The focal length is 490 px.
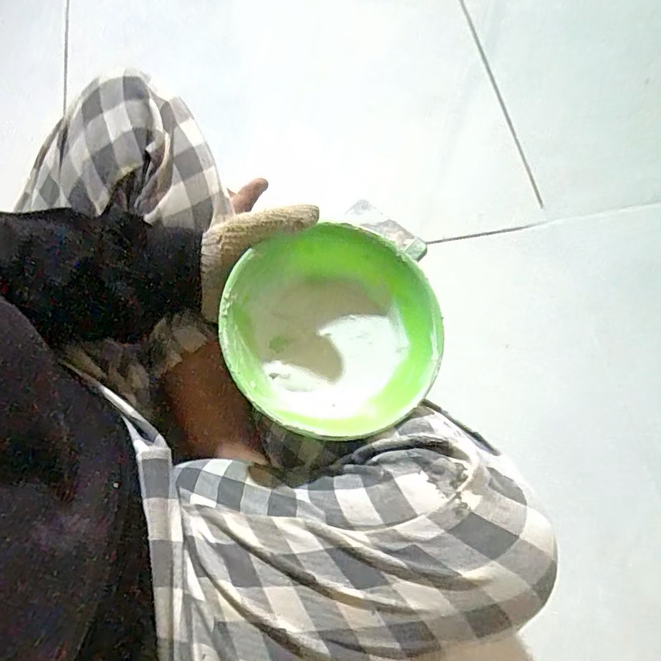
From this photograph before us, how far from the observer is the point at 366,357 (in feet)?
1.392

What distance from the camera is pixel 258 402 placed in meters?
0.348

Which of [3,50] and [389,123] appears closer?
[389,123]

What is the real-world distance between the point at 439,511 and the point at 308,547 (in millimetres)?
89

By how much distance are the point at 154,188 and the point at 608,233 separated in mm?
519

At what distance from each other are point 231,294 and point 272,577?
196 mm

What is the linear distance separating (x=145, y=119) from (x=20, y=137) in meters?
0.752

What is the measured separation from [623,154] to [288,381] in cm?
74.4

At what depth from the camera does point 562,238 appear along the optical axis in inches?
23.81

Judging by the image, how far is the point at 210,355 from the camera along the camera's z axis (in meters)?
0.445

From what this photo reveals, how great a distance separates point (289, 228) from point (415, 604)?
26.8 cm

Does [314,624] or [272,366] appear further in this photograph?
[272,366]

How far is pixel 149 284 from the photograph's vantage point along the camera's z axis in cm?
42.3

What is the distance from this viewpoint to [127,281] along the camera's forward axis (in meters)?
0.422

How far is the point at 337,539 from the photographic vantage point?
12.71 inches

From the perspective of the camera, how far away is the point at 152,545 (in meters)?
0.330

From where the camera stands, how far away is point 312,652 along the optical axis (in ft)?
1.021

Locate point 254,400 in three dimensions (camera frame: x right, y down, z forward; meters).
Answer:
(-0.053, 0.049, 0.347)

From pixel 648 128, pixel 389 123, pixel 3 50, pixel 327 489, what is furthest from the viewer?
pixel 3 50

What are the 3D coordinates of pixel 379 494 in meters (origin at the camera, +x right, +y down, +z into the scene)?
(0.032, 0.109, 0.329)

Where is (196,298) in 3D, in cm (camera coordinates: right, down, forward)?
(-11.4, -2.7, 42.1)

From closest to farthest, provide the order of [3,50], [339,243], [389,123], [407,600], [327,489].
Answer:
1. [407,600]
2. [327,489]
3. [339,243]
4. [389,123]
5. [3,50]
